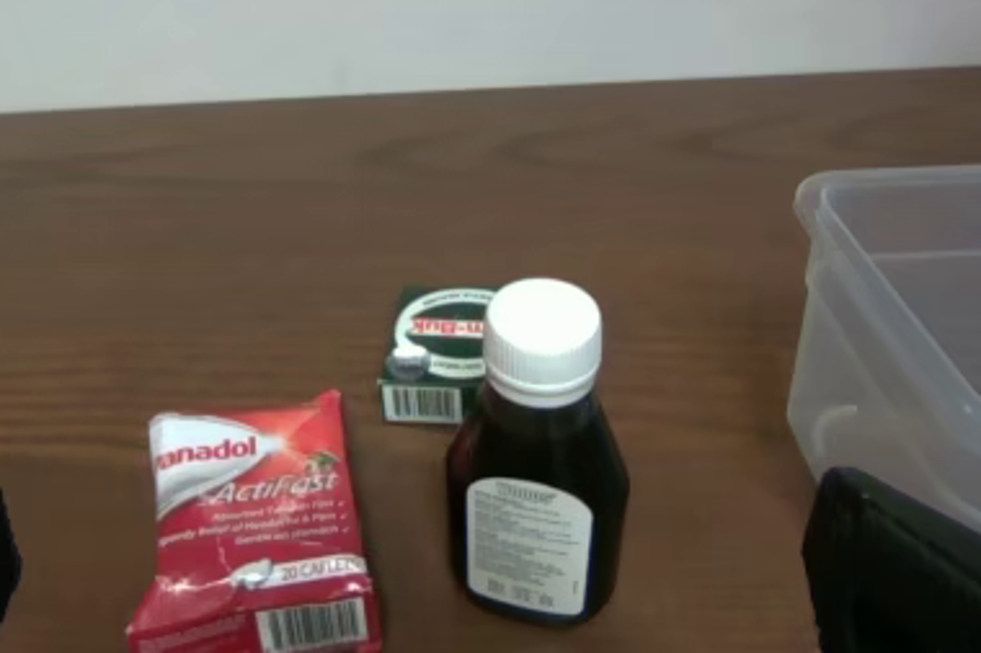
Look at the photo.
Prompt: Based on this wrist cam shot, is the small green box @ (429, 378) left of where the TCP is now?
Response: No

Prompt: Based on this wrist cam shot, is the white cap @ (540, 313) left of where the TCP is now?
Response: No

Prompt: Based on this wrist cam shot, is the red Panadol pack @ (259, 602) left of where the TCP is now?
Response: Yes

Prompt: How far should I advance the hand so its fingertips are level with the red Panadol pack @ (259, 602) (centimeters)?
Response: ~9.4 centimeters

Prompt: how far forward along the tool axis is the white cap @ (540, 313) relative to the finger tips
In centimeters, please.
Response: ~11.2 centimeters

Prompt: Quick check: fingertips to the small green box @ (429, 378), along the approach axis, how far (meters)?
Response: ~0.193 meters

